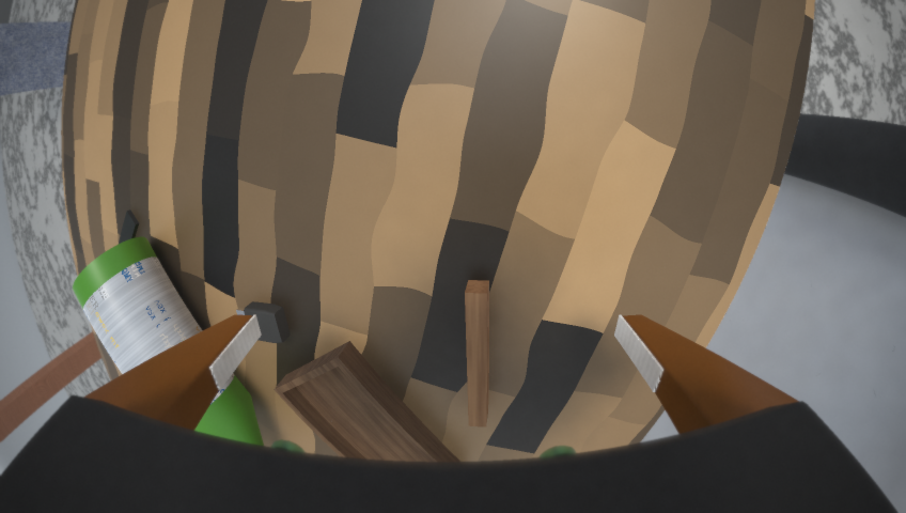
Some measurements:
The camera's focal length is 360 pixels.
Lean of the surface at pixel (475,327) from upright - 90 deg
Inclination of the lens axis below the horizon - 67 deg
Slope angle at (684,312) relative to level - 0 deg
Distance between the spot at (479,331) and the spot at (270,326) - 110 millimeters
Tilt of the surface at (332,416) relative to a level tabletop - 1 deg
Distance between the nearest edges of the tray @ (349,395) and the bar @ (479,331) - 32 millimeters
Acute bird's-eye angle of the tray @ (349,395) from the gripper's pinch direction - 55 deg
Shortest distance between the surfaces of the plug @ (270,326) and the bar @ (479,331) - 99 millimeters
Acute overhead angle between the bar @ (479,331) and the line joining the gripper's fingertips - 87 deg
